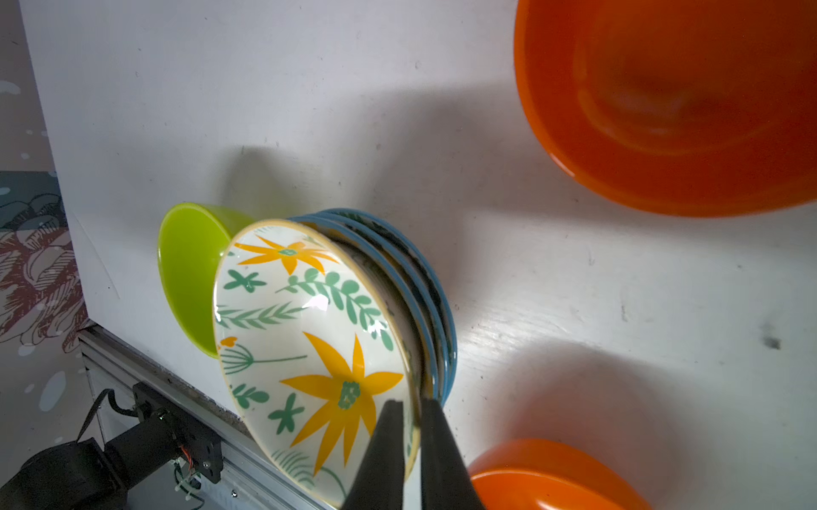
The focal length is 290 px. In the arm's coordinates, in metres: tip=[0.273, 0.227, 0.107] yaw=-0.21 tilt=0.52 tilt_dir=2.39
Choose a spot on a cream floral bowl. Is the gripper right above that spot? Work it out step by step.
Cream floral bowl: pixel (313, 358)
Spot straight below the gripper: (433, 378)
Error right in the image ~ -0.081 m
Error up in the image ~ -0.021 m (measured parallel to the ground, though from here the point appears above the landing spot)
Image right, in the arm's axes = (cos(yaw), sin(yaw)) = (cos(-0.21), sin(-0.21)) = (0.978, -0.208)
Image up, in the arm's axes = (-sin(yaw), cos(yaw)) = (0.208, 0.978)
Move = error right * image right + error up * image up = -0.081 * (0.978, -0.208) + (-0.021) * (0.208, 0.978) = (-0.084, -0.004) m
Target = tip + move = (0.273, 0.227) + (-0.084, -0.004) = (0.189, 0.223) m
Distance to move = sqrt((-0.084)**2 + (-0.004)**2) = 0.084 m
Lined up (within 0.02 m)? 0.084 >= 0.02, so no
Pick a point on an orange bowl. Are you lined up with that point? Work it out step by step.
Orange bowl: pixel (529, 473)
Spot straight below the gripper: (433, 378)
Error right in the image ~ 0.037 m
Error up in the image ~ -0.045 m
Image right, in the arm's axes = (cos(yaw), sin(yaw)) = (cos(-0.21), sin(-0.21)) = (0.978, -0.208)
Image up, in the arm's axes = (-sin(yaw), cos(yaw)) = (0.208, 0.978)
Move = error right * image right + error up * image up = 0.037 * (0.978, -0.208) + (-0.045) * (0.208, 0.978) = (0.027, -0.052) m
Target = tip + move = (0.273, 0.227) + (0.027, -0.052) = (0.300, 0.175) m
Distance to move = sqrt(0.027**2 + (-0.052)**2) = 0.059 m
Lined up (within 0.02 m)? 0.059 >= 0.02, so no
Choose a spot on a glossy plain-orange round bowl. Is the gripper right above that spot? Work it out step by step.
Glossy plain-orange round bowl: pixel (668, 92)
Spot straight below the gripper: (433, 378)
Error right in the image ~ 0.075 m
Error up in the image ~ 0.107 m
Image right, in the arm's axes = (cos(yaw), sin(yaw)) = (cos(-0.21), sin(-0.21)) = (0.978, -0.208)
Image up, in the arm's axes = (-sin(yaw), cos(yaw)) = (0.208, 0.978)
Move = error right * image right + error up * image up = 0.075 * (0.978, -0.208) + 0.107 * (0.208, 0.978) = (0.096, 0.089) m
Target = tip + move = (0.273, 0.227) + (0.096, 0.089) = (0.369, 0.316) m
Distance to move = sqrt(0.096**2 + 0.089**2) = 0.131 m
Lined up (within 0.02 m)? 0.131 >= 0.02, so no
